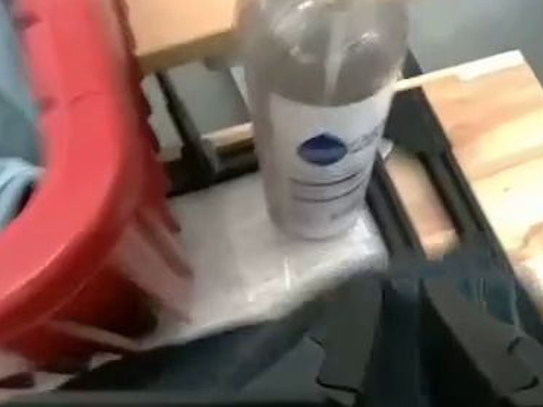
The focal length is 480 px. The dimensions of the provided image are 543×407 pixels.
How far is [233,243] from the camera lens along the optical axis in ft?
1.17

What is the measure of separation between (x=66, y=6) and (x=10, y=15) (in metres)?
0.14

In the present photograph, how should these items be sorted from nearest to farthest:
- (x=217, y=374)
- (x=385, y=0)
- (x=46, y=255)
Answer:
(x=46, y=255)
(x=385, y=0)
(x=217, y=374)

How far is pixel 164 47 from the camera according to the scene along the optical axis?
415 mm

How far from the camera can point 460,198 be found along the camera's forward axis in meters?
0.35

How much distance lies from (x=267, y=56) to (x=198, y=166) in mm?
184

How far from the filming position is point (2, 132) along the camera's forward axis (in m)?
0.29

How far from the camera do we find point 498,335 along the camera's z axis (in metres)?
0.07

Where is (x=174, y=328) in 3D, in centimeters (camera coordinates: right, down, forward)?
(-6.3, 8.5, 33.3)

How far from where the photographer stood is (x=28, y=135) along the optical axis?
29.3 centimetres

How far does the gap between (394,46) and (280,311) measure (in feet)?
0.68

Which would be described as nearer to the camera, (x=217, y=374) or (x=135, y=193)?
(x=135, y=193)

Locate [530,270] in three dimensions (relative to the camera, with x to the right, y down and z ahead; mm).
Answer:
(197, 51, 334)

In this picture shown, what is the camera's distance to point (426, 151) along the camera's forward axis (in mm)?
359

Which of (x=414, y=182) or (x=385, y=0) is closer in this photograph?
(x=385, y=0)

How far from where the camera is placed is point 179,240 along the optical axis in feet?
1.17

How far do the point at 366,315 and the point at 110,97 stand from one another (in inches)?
4.09
